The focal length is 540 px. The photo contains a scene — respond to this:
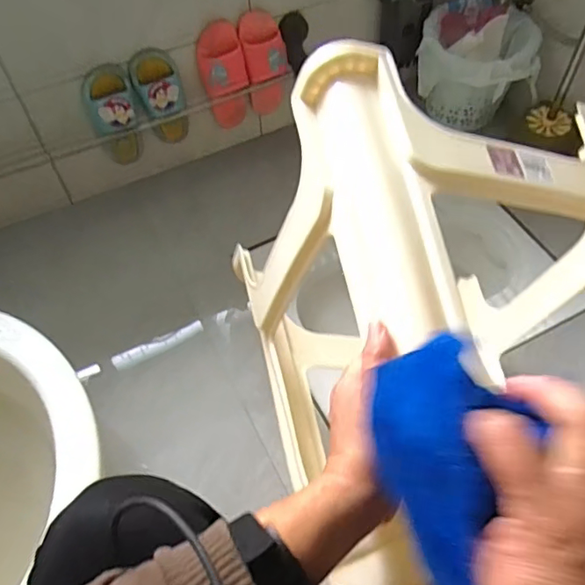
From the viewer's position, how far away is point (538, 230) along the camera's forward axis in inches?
44.89

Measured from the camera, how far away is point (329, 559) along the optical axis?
1.151 ft

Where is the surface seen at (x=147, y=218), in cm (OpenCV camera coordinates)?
(-33.0, -16.8, 122.9)

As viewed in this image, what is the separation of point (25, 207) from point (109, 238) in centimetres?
17.8

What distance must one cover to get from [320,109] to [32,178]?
780 millimetres

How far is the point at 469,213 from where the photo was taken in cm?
123.8

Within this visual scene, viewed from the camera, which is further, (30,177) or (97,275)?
(97,275)

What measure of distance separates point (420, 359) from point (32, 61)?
0.982 meters

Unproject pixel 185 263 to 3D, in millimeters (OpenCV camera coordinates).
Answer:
(-245, -68, 1244)

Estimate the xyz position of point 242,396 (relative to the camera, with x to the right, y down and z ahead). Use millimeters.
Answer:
(-86, 181, 943)

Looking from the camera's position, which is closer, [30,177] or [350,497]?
[350,497]

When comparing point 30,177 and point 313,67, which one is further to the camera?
point 30,177

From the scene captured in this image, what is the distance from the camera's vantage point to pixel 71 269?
1170 mm

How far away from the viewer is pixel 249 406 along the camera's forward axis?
36.93 inches

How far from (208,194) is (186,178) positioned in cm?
6.2

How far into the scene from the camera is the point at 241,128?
1.226 m

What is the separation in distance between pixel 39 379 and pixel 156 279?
52.4 centimetres

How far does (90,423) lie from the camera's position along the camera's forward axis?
2.295 ft

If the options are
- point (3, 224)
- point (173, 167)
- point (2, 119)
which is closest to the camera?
point (2, 119)

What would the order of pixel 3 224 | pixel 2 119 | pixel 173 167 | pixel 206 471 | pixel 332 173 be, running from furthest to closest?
pixel 173 167
pixel 3 224
pixel 2 119
pixel 206 471
pixel 332 173

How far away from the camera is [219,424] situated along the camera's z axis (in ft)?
3.044

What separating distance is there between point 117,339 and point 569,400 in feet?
3.447

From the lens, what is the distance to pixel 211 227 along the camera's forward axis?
1248 mm
